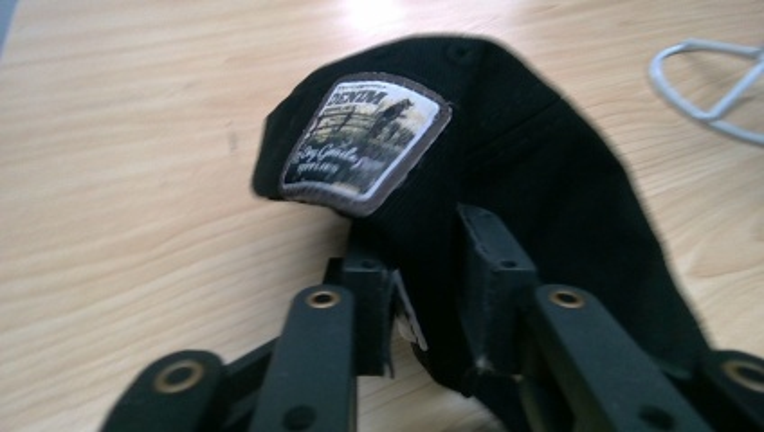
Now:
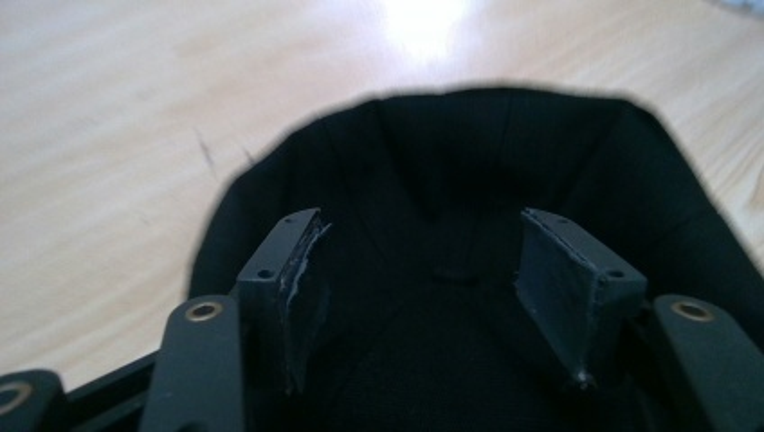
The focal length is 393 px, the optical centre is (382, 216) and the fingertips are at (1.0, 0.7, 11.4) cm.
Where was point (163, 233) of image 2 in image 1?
[177, 196]
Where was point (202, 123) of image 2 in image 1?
[234, 116]
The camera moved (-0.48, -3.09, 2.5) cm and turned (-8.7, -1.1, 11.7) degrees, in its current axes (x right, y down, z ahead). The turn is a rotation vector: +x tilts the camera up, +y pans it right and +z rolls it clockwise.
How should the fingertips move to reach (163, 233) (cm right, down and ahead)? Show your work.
Match in image 1: (177, 196)
Lens distortion: small
With the camera's turn undone = (177, 196) rotated by (8.7, 1.1, -11.7) degrees = (178, 178)
Parallax in y = 178 − 233 = -55 px
Pixels from centre = 178 − 216 = -38 px
Depth = (focal length × move down − pixels from centre × move ahead) / parallax = (393 × (-3.09) − (-38) × 2.5) / (-55) = (-1214.37 − (-95)) / (-55) = -1119.37 / (-55) = 20.4 cm
Right of the camera = (x − centre x) × depth / focal length = (163 − 382) × 20.4 / 393 = -11.4 cm
Down from the camera = (y − centre y) × depth / focal length = (233 − 216) × 20.4 / 393 = 0.9 cm
From the fingertips = (right, down, depth) − fingertips = (-11.4, 0.9, 20.4) − (1.0, 0.7, 11.4) = (-12.4, 0.2, 9.0) cm
Is that point where the fingertips would close? no
